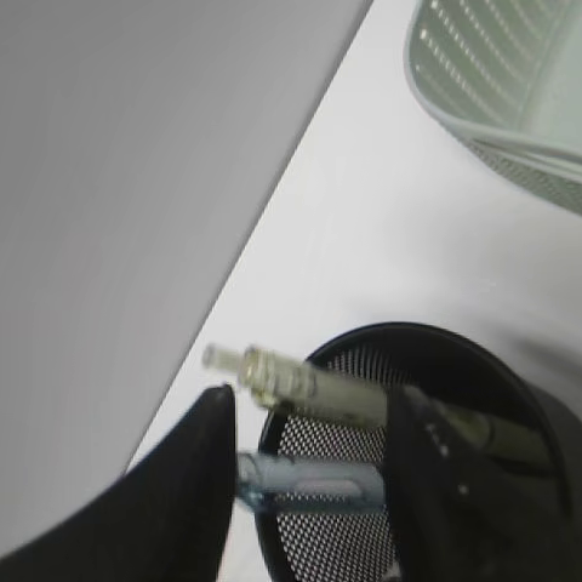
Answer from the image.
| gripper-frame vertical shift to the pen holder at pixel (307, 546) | 5 cm down |
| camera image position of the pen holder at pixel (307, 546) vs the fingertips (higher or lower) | lower |
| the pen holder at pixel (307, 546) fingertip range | 6 cm |
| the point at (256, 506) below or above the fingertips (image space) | below |
